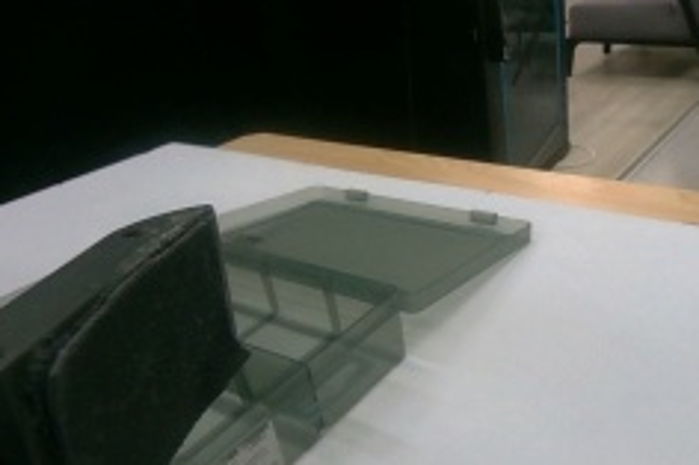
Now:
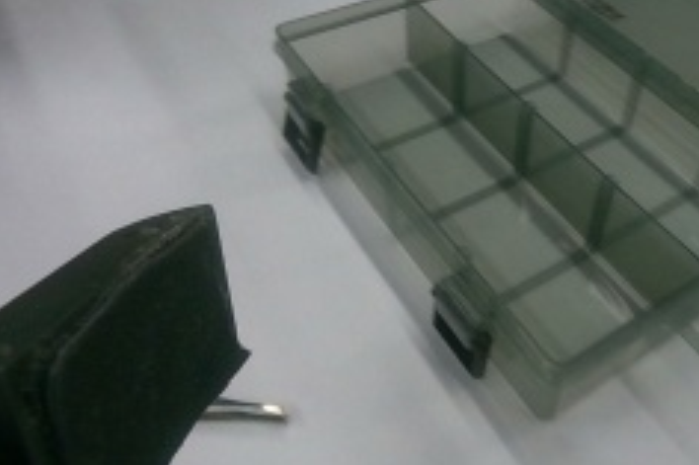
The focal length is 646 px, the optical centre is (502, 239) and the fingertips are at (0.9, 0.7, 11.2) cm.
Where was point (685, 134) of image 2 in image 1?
[310, 297]
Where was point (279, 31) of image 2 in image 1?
out of view
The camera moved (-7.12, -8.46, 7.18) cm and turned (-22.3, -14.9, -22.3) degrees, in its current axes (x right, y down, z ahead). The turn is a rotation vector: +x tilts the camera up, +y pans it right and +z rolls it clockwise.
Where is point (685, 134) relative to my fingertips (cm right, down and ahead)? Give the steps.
Same point in image 1: (310, 297)
Lens distortion: small
Without the rotation = (310, 297) rotated by (22.3, 14.9, 22.3) degrees = (518, 0)
Shift in x = 518 - 685 = -167 px
Pixels from centre = 518 - 502 = 16 px
Depth = (focal length × move right - pixels from centre × move ahead) / shift = (646 × (-7.12) - 16 × 7.18) / (-167) = (-4599.52 - 114.88) / (-167) = -4714.4 / (-167) = 28.2 cm
Right of the camera = (x - centre x) × depth / focal length = (685 - 502) × 28.2 / 646 = 8.0 cm
Down from the camera = (y - centre y) × depth / focal length = (134 - 239) × 28.2 / 646 = -4.6 cm
Offset = (right, down, depth) - fingertips = (8.0, -4.6, 28.2) - (0.9, 0.7, 11.2) = (7.1, -5.3, 17.0) cm
Between the fingers? no
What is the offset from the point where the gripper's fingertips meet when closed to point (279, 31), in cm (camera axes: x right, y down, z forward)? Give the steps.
Same point in image 1: out of view, so can't triangulate
Depth by eye ≈ 27.1 cm
Right of the camera = (x - centre x) × depth / focal length = (279 - 502) × 27.1 / 646 = -9.4 cm
Down from the camera = (y - centre y) × depth / focal length = (31 - 239) × 27.1 / 646 = -8.7 cm
Offset = (right, down, depth) - fingertips = (-9.4, -8.7, 27.1) - (0.9, 0.7, 11.2) = (-10.3, -9.4, 15.9) cm
Between the fingers? no
